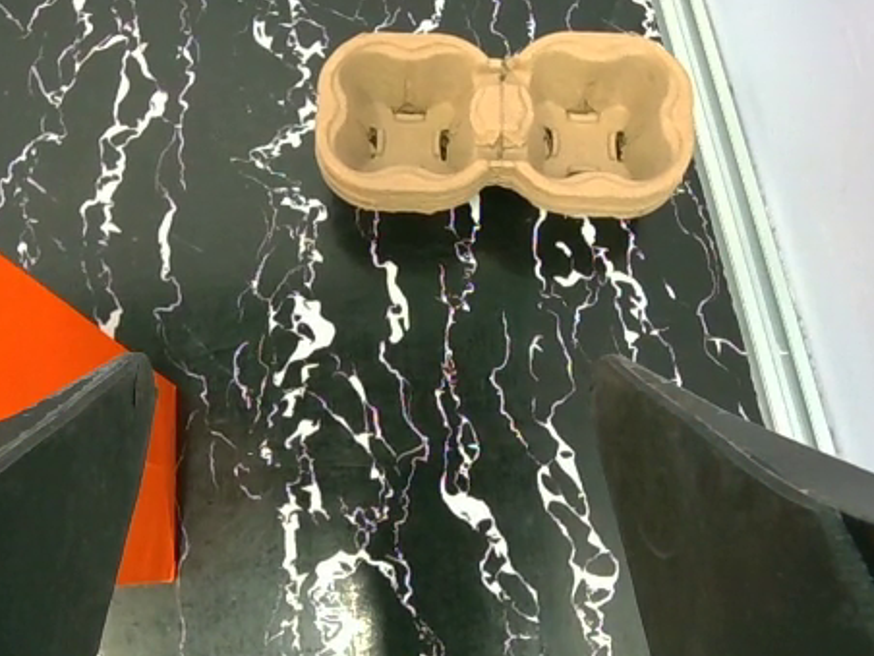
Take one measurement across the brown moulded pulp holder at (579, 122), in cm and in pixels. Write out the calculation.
Actual size ~ 21.3 cm
Opposite edges: (318, 117), (693, 128)
Size in the image = sqrt((693 - 318)**2 + (128 - 117)**2) = 375 px
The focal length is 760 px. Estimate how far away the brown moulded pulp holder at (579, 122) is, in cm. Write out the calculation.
Distance = focal length * actual size / size in the image = 760 * 21.3 / 375 = 43.2 cm
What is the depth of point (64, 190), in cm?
50.1
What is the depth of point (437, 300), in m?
0.47
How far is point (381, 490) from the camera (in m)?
0.43
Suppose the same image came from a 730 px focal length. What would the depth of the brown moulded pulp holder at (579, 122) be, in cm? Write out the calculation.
Distance = focal length * actual size / size in the image = 730 * 21.3 / 375 = 41.5 cm
